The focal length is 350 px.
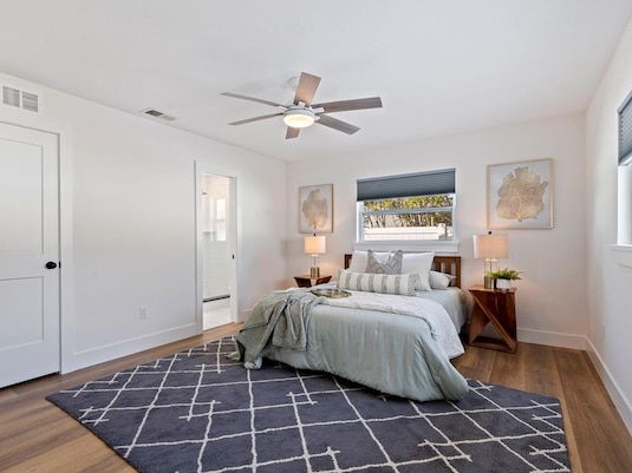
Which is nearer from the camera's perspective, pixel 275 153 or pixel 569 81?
pixel 569 81

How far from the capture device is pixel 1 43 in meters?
2.22

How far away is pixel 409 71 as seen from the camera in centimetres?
277

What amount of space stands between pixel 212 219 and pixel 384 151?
4.30 m

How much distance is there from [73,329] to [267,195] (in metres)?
3.19

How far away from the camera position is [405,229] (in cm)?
499

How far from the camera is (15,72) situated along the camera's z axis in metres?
2.61

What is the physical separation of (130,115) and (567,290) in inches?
198

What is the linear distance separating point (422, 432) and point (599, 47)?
2.84m

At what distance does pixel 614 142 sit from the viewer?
2.69 m

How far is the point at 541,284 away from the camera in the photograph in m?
4.04

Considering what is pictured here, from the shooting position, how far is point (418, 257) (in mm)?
4211

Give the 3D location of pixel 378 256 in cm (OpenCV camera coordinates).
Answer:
(75, 25, 432)

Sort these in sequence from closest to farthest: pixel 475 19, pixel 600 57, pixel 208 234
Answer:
pixel 475 19 < pixel 600 57 < pixel 208 234

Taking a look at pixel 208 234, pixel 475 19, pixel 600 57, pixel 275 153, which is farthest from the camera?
pixel 208 234

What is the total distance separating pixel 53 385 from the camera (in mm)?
2744

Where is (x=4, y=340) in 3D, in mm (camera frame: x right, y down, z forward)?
(-2539, 845, 2654)

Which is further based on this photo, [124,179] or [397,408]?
[124,179]

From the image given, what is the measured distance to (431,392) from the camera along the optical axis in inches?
100

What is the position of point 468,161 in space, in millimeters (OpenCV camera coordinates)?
(1875, -939, 4447)

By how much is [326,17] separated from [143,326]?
11.2 feet

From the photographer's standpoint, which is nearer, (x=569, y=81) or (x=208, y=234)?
(x=569, y=81)

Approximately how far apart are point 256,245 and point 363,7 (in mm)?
3742
